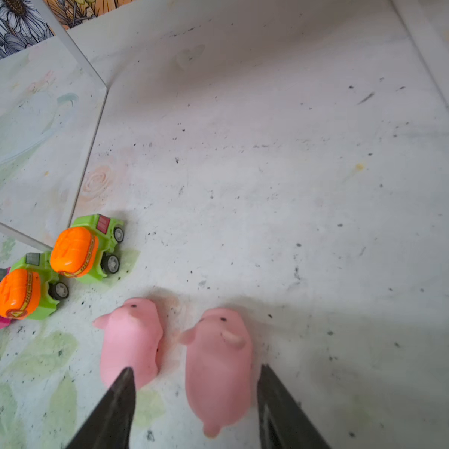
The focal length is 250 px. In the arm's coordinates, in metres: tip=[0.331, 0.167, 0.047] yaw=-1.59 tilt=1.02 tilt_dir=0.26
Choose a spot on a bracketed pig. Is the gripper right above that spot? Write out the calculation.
Bracketed pig: pixel (218, 361)
Spot straight below the gripper: (206, 381)
Error right in the image ≈ 0.005 m
Error up in the image ≈ 0.007 m
Image right, in the arm's axes = (cos(yaw), sin(yaw)) = (cos(-1.59), sin(-1.59)) = (-0.019, -1.000)
Image up, in the arm's axes = (-sin(yaw), cos(yaw)) = (1.000, -0.019)
Move = error right · image right + error up · image up = 0.005 · (-0.019, -1.000) + 0.007 · (1.000, -0.019) = (0.007, -0.005) m
Target = tip + move = (0.331, 0.167) + (0.007, -0.005) = (0.338, 0.162) m
Distance to move = √(0.007² + (-0.005)²) = 0.009 m
Lined up (within 0.02 m)? 0.009 < 0.02, so yes
